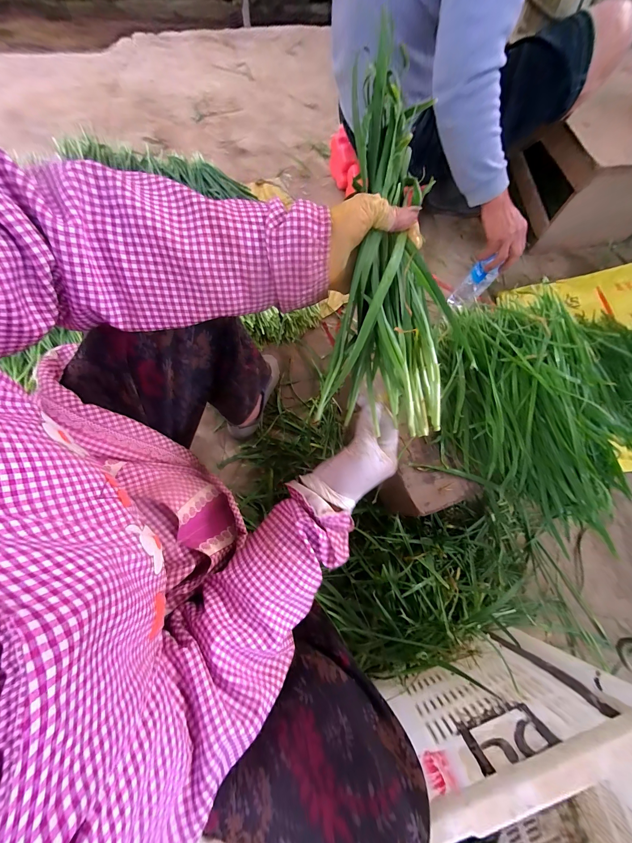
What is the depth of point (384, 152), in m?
0.24
